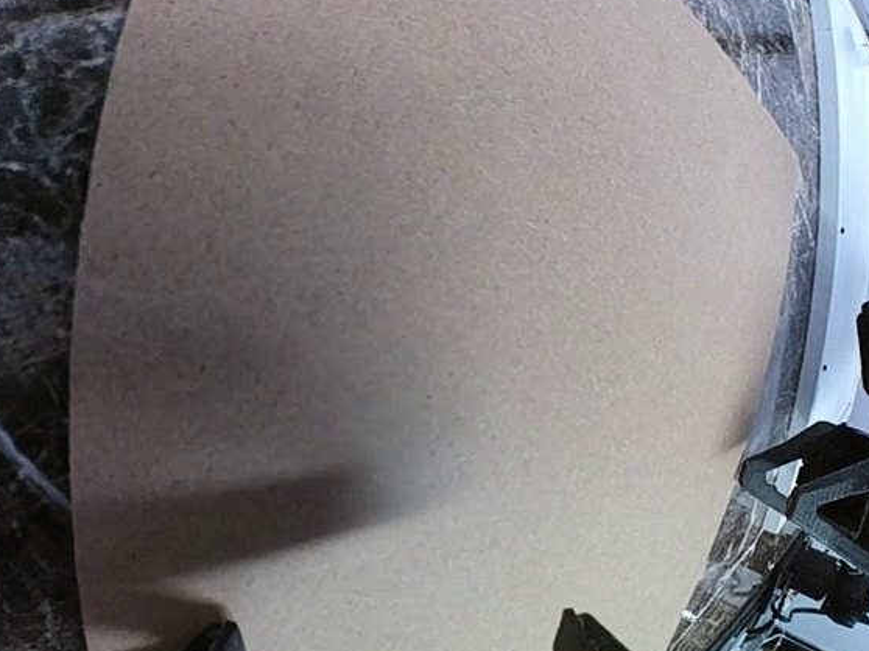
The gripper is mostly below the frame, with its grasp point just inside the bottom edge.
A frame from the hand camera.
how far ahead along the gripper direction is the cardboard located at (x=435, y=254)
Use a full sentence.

In the gripper's forward direction, the gap from the tips to the cardboard located at (x=435, y=254) measures 3.8 centimetres.

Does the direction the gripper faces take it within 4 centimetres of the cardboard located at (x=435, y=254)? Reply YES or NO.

NO.

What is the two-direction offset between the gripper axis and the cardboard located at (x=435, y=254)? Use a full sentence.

In the gripper's own frame, pointing the fingers straight at the cardboard located at (x=435, y=254) calls for a shift of 0.6 centimetres to the right and 6.5 centimetres up.

